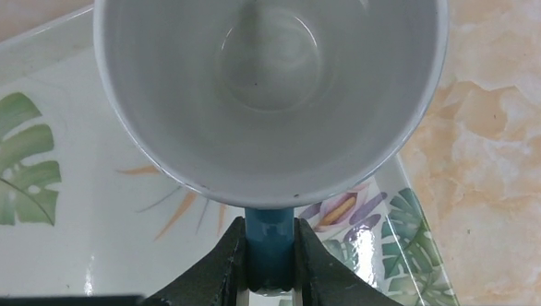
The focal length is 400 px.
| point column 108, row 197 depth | 0.19 metres |
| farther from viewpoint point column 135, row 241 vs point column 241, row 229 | point column 135, row 241 |
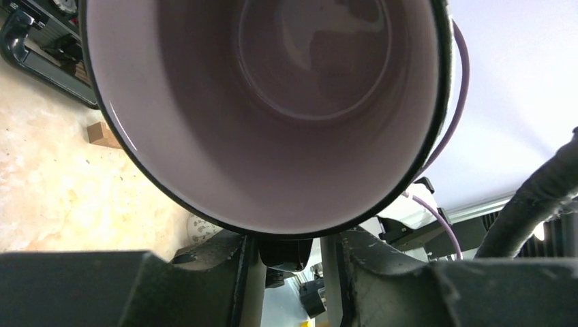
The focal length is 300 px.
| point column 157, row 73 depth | 0.10 metres |
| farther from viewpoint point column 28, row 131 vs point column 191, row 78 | point column 28, row 131 |
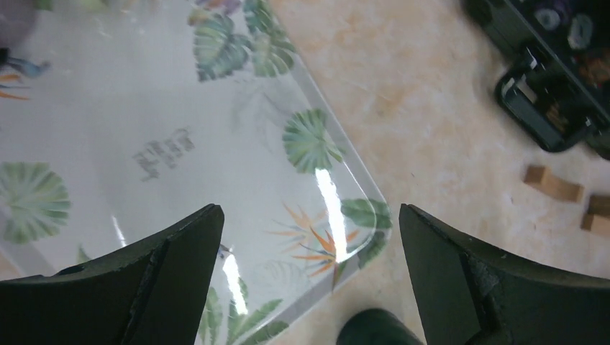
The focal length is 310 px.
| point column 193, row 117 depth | 0.30 metres |
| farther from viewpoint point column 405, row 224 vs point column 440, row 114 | point column 440, row 114 |
